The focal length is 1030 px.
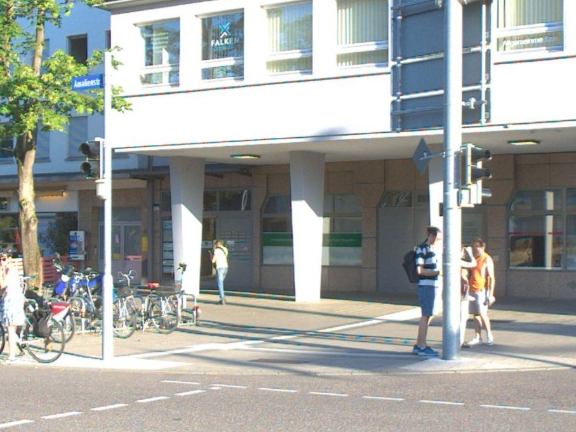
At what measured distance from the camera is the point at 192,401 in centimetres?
1088

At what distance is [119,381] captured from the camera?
12.8 metres

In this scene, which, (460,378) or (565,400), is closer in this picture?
(565,400)

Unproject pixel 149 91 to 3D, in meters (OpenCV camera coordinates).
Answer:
(-3.79, -3.26, 28.09)

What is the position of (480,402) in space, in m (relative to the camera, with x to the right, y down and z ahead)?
(2.03, 1.88, 10.86)

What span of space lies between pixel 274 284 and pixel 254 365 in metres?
19.5

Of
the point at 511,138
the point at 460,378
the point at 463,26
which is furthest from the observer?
the point at 511,138

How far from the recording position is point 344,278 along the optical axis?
32.7 metres

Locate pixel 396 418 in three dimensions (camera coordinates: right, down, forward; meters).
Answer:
(1.03, 1.83, 9.70)

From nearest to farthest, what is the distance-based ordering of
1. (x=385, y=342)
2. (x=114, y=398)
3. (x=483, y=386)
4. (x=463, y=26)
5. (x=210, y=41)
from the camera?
(x=114, y=398), (x=483, y=386), (x=463, y=26), (x=385, y=342), (x=210, y=41)

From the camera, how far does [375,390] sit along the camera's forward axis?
12.0 meters

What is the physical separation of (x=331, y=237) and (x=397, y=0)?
1640cm

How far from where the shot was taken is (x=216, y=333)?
67.3 feet

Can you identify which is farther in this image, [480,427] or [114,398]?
[114,398]

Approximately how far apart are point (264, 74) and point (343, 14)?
99.5 inches

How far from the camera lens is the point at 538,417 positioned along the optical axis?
979 cm

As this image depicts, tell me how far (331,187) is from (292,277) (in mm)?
3181

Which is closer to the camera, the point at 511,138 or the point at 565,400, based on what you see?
the point at 565,400

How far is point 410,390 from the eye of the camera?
11.9m

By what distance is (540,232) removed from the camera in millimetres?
29597

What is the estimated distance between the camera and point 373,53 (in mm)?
25192

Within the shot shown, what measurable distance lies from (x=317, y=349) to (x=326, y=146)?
35.4 feet

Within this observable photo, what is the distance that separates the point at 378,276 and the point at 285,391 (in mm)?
20233
